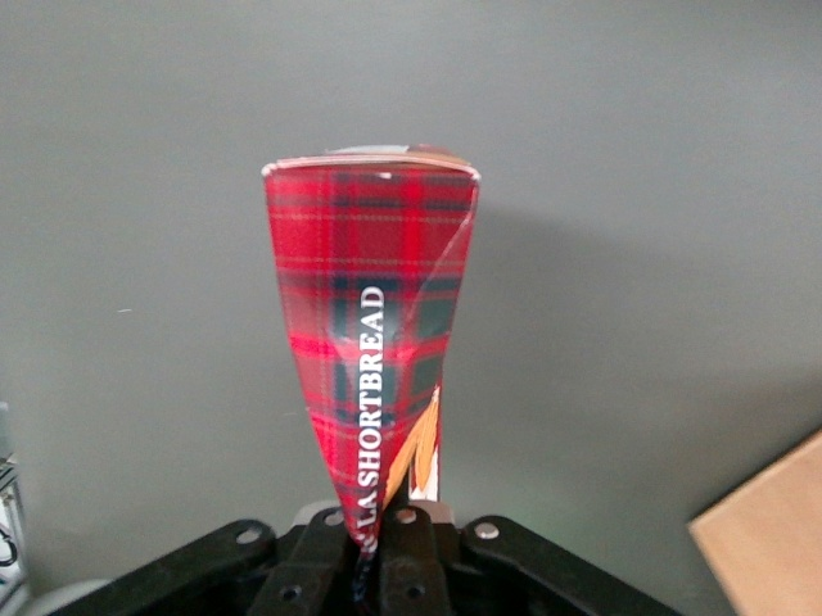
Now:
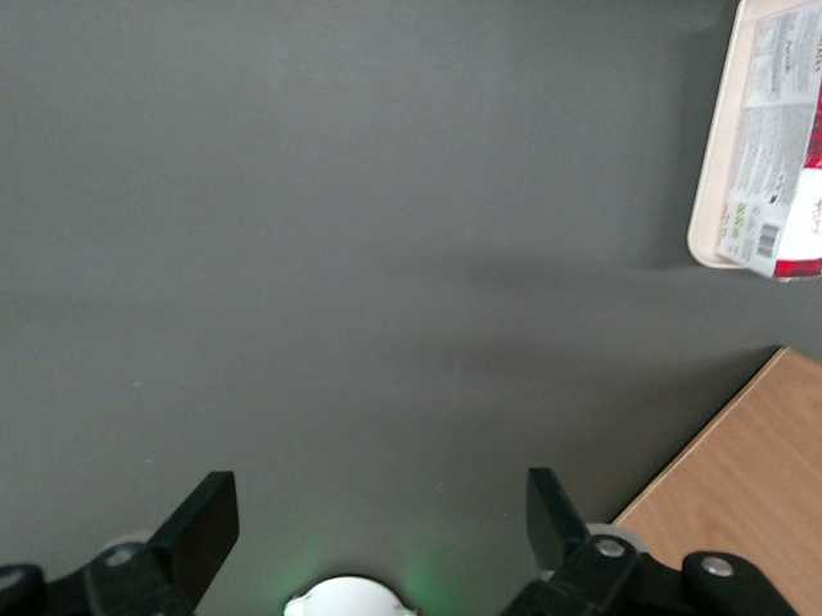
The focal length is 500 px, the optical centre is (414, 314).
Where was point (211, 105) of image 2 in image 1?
[436, 72]
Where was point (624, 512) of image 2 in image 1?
[738, 491]
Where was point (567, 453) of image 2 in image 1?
[696, 434]
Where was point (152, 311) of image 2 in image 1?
hidden
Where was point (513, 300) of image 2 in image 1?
[685, 291]
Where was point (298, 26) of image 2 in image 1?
[545, 0]
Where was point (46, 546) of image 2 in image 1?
[180, 481]
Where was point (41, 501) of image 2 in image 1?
[183, 440]
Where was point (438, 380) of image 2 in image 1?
[595, 358]
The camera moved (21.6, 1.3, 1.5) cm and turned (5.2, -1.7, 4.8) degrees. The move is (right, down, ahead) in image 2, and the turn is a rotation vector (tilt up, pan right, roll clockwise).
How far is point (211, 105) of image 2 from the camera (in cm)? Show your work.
Same point in image 1: (436, 72)
Lens distortion: small
Without the rotation = (436, 72) rotated by (-5.2, 1.7, -4.8) degrees = (432, 124)
Parallax in x = 432 - 211 = 221 px
Pixels from centre = 432 - 414 = 18 px
Depth = (focal length · move right - pixels from centre · move ahead) / parallax = (500 · 21.6 - 18 · 1.5) / 221 = (10800 - 27) / 221 = 10773 / 221 = 48.7 cm
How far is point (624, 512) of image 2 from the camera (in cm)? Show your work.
Same point in image 1: (738, 491)
Lens distortion: small
Without the rotation = (738, 491) rotated by (-5.2, 1.7, -4.8) degrees = (788, 518)
Parallax in x = 788 - 624 = 164 px
Pixels from centre = 788 - 414 = 374 px
Depth = (focal length · move right - pixels from centre · move ahead) / parallax = (500 · 21.6 - 374 · 1.5) / 164 = (10800 - 561) / 164 = 10239 / 164 = 62.4 cm
